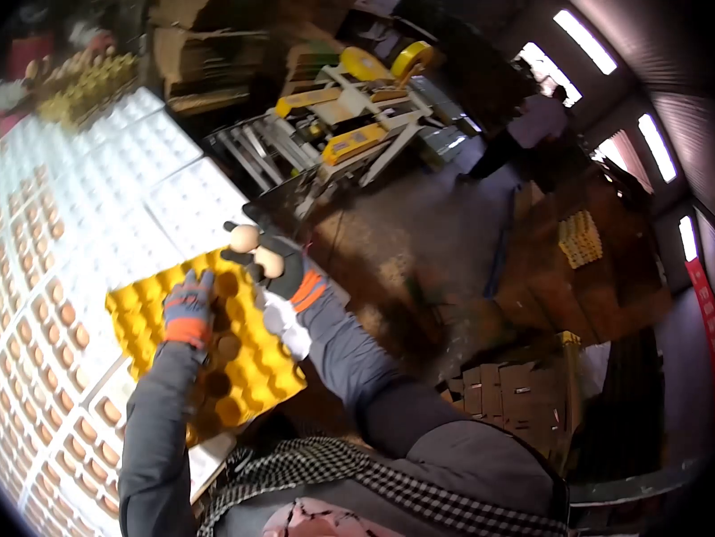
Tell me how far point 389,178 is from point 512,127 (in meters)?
1.605

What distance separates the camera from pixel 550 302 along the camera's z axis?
5.291 feet

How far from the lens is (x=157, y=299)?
1.276 ft

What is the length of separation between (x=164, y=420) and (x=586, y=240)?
7.674ft

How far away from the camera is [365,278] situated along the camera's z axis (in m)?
1.626

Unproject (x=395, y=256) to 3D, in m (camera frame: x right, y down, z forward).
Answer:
(0.250, -0.077, 1.802)

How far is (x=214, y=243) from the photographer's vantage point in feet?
1.645

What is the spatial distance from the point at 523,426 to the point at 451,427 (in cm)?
122.5

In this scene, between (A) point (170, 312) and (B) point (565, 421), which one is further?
(B) point (565, 421)

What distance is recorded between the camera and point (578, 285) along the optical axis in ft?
5.029

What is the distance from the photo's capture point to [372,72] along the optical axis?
3.341 feet

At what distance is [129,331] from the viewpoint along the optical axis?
33.5cm

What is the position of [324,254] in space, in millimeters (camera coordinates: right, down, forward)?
(-179, -73, 1476)

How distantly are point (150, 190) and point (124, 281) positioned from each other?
21.7 cm

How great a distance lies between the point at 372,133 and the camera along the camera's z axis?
1045 millimetres

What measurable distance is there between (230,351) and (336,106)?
96.1cm

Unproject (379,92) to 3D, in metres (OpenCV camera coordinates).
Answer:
(0.097, -0.723, 0.959)

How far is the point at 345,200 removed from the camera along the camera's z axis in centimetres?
180.1

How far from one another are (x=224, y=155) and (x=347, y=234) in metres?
1.031
